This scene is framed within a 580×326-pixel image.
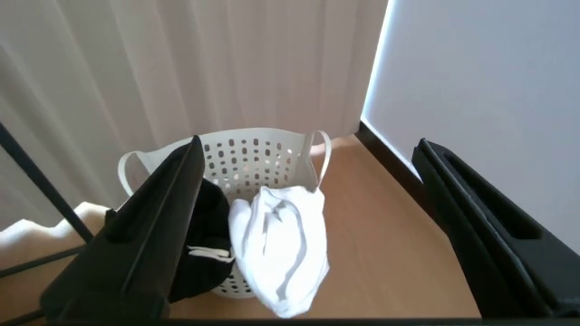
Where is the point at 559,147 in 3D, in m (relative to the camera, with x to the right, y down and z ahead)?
(0.577, -0.035, 0.621)

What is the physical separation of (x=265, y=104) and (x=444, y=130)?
0.564m

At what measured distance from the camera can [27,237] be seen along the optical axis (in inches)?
36.24

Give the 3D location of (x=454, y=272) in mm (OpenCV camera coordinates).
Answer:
(498, 327, 880)

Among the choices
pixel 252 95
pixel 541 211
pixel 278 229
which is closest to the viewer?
pixel 278 229

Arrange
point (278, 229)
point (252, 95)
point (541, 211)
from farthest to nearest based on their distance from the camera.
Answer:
point (252, 95)
point (541, 211)
point (278, 229)

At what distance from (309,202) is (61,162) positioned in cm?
77.0

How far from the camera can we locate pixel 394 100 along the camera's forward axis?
1051 millimetres

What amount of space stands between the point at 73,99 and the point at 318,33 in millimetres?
694

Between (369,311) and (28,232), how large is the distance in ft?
3.532

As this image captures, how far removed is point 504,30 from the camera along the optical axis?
25.56 inches

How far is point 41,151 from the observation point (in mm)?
817

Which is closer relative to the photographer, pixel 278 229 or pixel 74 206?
pixel 278 229

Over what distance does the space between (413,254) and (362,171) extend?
0.374 m

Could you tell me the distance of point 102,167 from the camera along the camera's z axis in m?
0.883

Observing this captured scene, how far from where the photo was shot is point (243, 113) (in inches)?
37.76

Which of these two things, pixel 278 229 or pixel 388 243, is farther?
pixel 388 243

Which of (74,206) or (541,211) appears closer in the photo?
(541,211)

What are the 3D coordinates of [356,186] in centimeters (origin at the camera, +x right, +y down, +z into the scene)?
(25.4, 8.8, 110.6)

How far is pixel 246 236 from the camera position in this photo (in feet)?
1.740

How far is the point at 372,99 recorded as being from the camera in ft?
3.824

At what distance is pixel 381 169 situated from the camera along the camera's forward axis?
118.8cm

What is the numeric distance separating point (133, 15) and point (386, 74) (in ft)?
2.619
